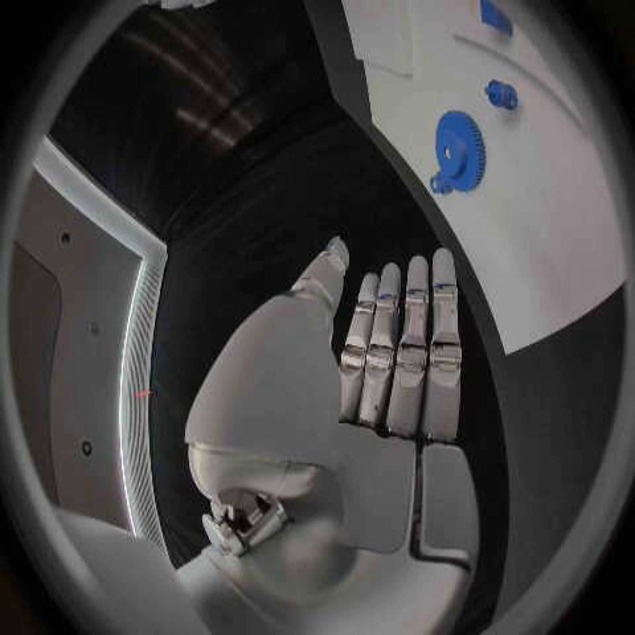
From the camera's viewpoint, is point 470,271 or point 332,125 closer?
point 470,271

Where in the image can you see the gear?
[461,148]

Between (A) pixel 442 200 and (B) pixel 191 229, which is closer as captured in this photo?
(A) pixel 442 200

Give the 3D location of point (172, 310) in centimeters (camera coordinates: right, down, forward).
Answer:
(-117.9, -4.5, 116.1)

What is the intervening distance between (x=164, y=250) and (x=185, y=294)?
0.639m

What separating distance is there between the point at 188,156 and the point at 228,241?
0.702 meters

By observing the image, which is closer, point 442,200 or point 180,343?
point 442,200

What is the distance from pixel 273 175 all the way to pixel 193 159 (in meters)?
0.682

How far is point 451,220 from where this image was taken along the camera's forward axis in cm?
17.1

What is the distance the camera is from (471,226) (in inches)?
5.41

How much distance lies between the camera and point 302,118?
104.3cm

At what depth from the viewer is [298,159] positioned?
105.7 centimetres

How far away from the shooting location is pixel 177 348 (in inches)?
41.81

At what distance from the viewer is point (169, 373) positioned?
3.453 ft

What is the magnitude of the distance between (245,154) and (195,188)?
1.661ft

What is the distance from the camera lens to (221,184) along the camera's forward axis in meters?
1.270

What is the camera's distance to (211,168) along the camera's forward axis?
3.672 ft

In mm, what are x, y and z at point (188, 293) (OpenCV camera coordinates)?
(-980, -145, 1133)
